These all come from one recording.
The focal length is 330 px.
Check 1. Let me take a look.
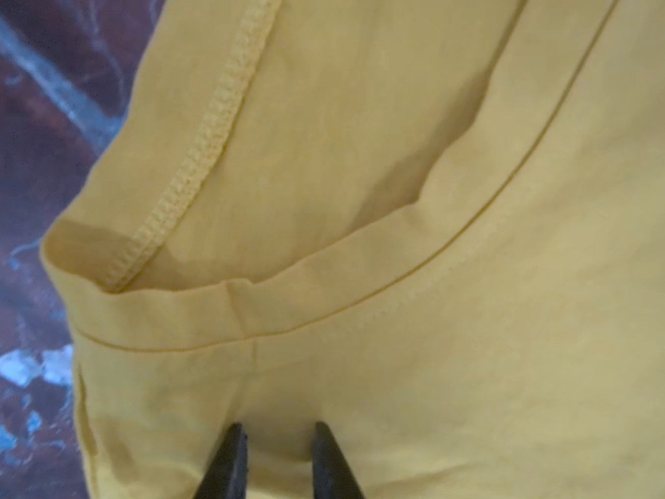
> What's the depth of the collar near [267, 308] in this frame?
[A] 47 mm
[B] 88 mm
[B]
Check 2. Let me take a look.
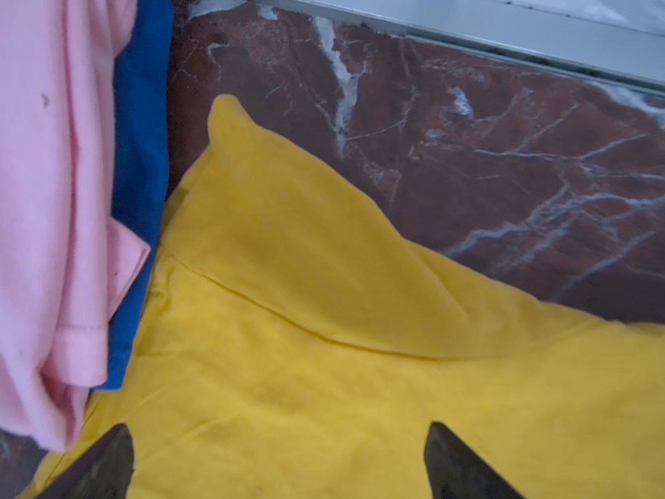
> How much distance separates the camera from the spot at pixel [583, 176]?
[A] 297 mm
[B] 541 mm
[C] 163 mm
[C]
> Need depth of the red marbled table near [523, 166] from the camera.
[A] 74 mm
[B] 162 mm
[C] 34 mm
[B]
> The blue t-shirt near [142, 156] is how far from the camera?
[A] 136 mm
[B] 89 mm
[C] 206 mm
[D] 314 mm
[A]
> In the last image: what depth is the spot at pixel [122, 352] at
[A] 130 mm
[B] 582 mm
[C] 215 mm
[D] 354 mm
[A]
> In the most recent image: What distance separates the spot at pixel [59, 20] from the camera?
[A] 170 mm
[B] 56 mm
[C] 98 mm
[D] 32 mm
[C]
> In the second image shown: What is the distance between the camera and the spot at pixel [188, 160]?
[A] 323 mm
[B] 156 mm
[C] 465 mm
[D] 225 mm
[B]
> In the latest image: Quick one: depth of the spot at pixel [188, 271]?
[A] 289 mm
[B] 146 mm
[B]
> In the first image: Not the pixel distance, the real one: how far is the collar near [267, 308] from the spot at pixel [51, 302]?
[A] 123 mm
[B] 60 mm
[B]
